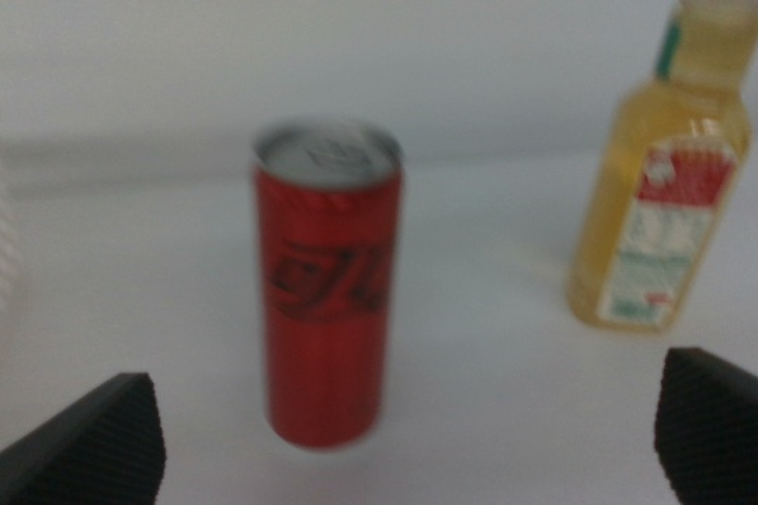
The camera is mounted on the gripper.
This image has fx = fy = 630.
**Ignoring left-right and up-down, how far ahead of the fingers along the tool axis is the red can located at (327, 174)?
[1] 10.8 centimeters [2] 16.5 centimeters [3] 7.1 centimeters**
[1]

**How should the jaws travel relative to themselves to get to the bottle located at (680, 140)?
[1] left 13.7 centimeters, up 1.3 centimeters, forward 20.1 centimeters [2] right 13.7 centimeters, up 1.3 centimeters, forward 20.1 centimeters**
[2]

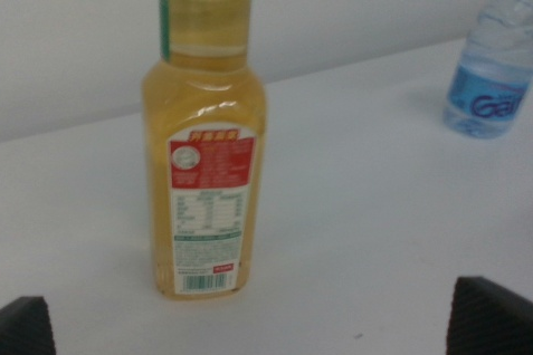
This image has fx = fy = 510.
**Ignoring left-right and up-down, how far ahead of the fingers along the tool axis is the bottle located at (501, 56)?
[1] 35.1 centimeters [2] 63.1 centimeters**
[1]

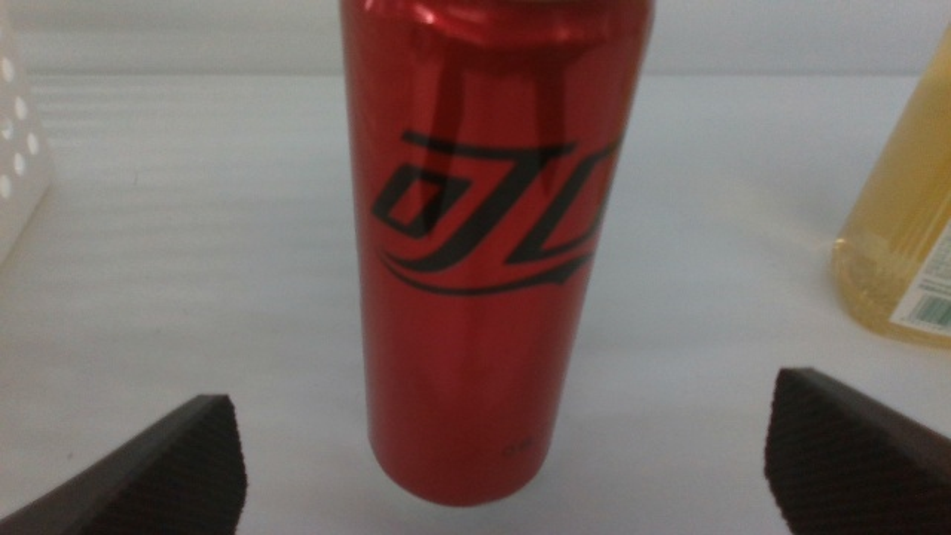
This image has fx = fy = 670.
**Ignoring left-right and up-down, how far ahead of the fingers along the tool axis is the bottle located at (893, 244)?
[1] 22.8 centimeters [2] 13.0 centimeters**
[2]

